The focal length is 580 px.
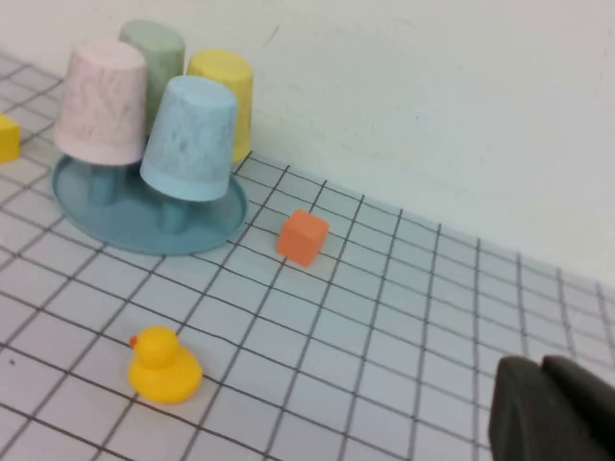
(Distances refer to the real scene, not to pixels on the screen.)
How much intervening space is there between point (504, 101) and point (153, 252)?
14.72 inches

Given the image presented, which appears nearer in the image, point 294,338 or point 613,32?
point 294,338

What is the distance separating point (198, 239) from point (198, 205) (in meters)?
0.052

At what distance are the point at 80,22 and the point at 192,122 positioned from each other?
11.68 inches

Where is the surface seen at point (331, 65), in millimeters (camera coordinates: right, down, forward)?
(32, -180, 608)

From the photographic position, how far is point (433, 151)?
63.1 cm

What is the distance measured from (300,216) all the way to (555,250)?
1.025 ft

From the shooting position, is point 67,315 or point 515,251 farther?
point 515,251

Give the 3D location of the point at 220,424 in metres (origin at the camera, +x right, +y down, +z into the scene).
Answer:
(-0.053, 0.124, 0.386)

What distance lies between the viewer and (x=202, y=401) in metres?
0.395

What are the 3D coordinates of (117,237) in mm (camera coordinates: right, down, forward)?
(-154, 0, 492)

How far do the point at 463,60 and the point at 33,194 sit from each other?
421 millimetres

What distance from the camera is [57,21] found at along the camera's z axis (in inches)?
25.60

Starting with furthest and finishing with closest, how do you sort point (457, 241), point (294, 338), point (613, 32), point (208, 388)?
point (457, 241) → point (613, 32) → point (294, 338) → point (208, 388)

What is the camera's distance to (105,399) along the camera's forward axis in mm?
377

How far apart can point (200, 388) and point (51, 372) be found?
9.7 centimetres

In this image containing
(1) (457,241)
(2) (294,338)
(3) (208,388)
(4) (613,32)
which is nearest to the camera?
(3) (208,388)

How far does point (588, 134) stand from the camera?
585 mm

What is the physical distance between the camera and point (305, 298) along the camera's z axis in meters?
0.507

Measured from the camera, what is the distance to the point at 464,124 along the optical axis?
608mm

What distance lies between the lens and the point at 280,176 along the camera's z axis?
0.654 meters

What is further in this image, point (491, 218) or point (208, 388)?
point (491, 218)

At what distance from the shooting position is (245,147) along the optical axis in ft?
1.783
